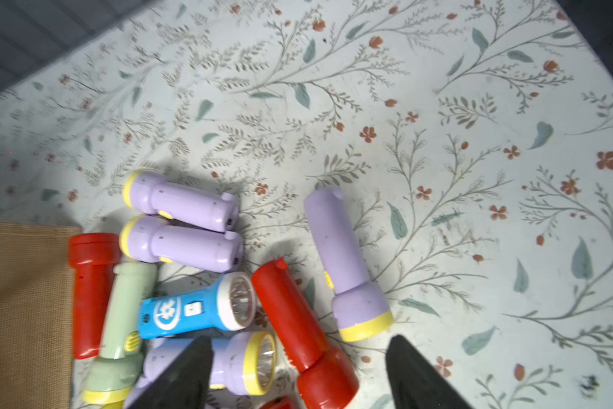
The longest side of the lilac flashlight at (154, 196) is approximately 125mm.
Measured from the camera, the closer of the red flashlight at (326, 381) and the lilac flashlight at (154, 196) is the red flashlight.
